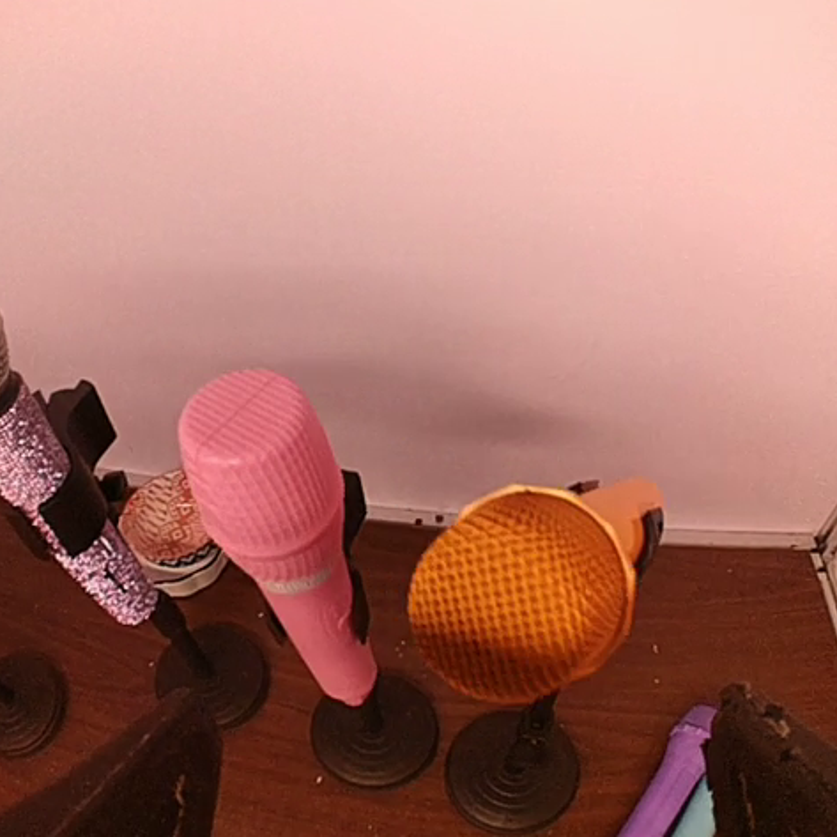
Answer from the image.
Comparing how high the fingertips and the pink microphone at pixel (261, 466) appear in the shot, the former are lower.
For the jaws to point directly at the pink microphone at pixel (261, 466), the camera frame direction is up.
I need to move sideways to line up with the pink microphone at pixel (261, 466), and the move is 5.0 cm left.
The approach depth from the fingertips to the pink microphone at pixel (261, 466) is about 6.3 cm.
